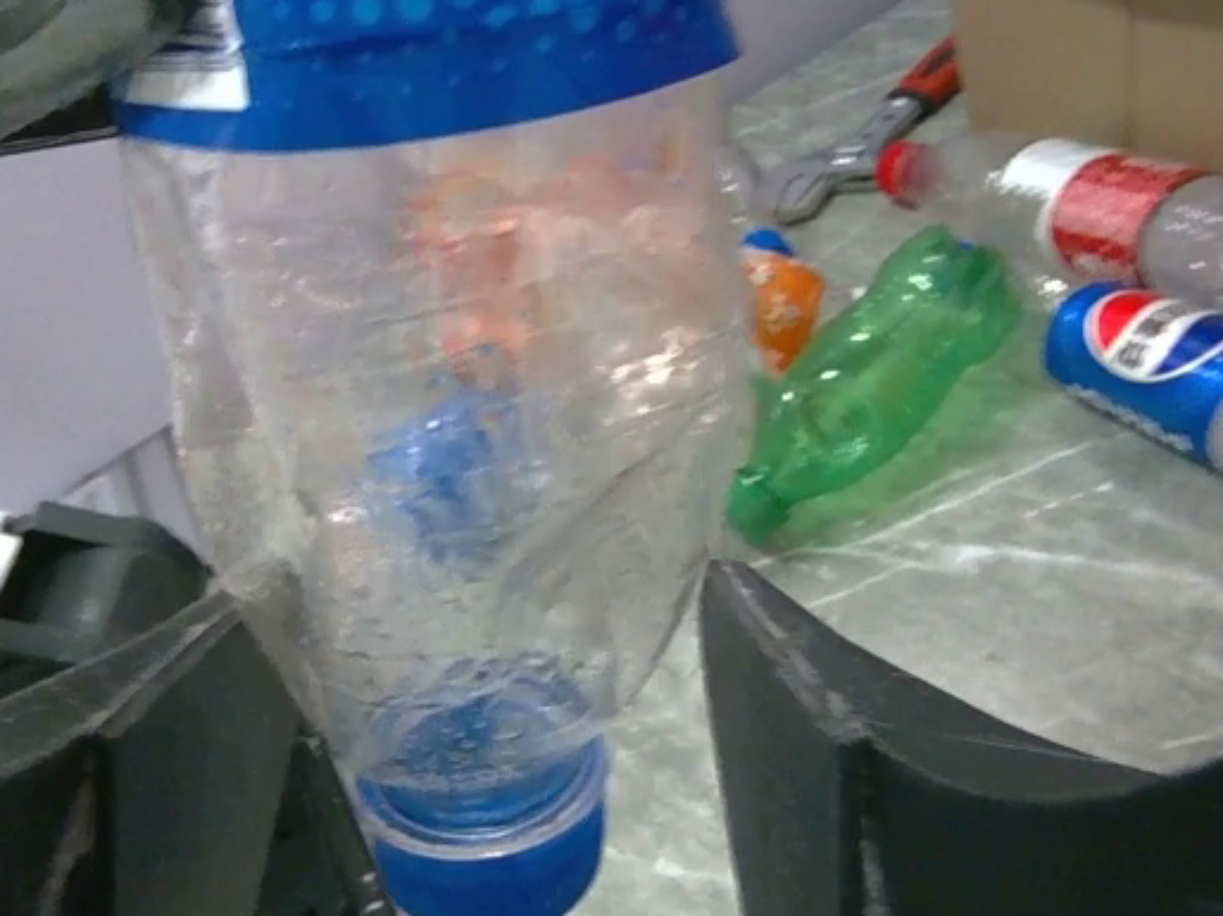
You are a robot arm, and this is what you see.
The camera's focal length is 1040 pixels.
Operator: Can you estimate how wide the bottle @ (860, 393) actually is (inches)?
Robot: 2.2 in
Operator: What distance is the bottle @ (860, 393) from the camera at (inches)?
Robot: 16.8 in
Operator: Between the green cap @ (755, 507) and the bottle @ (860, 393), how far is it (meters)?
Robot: 0.064 m
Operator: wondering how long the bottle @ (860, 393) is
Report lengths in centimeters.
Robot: 15.9 cm
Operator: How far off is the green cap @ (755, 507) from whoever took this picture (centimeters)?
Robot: 43.9 cm
